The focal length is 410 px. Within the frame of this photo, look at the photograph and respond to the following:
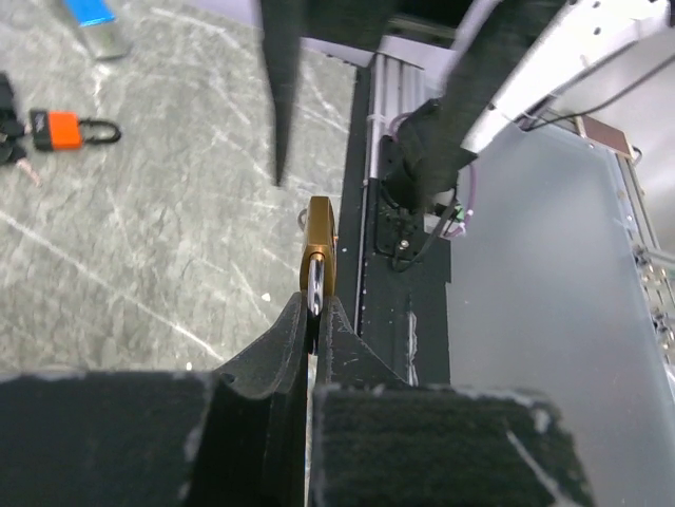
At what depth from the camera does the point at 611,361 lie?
0.59 m

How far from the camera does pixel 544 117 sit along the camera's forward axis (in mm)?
769

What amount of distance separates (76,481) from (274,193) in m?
0.50

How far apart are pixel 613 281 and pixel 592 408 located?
0.764 feet

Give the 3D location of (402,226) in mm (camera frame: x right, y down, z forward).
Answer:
(88, -39, 548)

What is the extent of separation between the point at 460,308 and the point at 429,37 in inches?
15.53

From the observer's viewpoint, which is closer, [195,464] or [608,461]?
[195,464]

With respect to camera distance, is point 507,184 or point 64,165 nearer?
point 64,165

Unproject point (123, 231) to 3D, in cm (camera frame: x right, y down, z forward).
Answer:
(-22.2, -2.5, 43.0)

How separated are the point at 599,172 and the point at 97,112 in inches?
33.37

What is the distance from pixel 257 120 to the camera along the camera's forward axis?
0.56 m

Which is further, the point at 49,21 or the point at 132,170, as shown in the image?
the point at 49,21

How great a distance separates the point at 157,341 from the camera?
0.40 meters

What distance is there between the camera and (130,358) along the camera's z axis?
0.38m

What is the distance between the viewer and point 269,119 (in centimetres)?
56.3

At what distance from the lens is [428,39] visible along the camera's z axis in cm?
19.7

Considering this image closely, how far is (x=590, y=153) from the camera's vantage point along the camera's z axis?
807 millimetres

